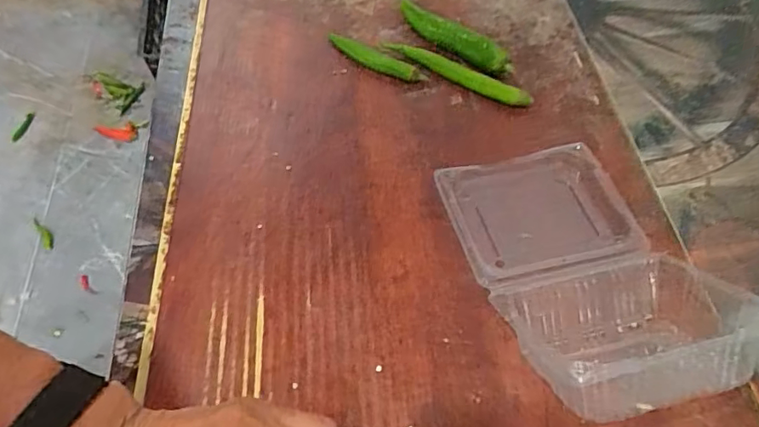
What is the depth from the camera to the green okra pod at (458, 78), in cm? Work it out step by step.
Edge pixels: (387, 43), (529, 104)
Physical size parallel to the image plane ≈ 15.2 cm
Apparent size = √((529 - 387)² + (104 - 43)²) = 155 px
Focal length ≈ 520 px
Depth = focal length · physical size / apparent size = 520 · 15.2 / 155 = 51.0 cm
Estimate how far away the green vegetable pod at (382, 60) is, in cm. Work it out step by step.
Edge pixels: (328, 35), (426, 79)
Physical size parallel to the image plane ≈ 10.9 cm
Apparent size = √((426 - 328)² + (79 - 35)²) = 107 px
Depth = focal length · physical size / apparent size = 520 · 10.9 / 107 = 53.0 cm
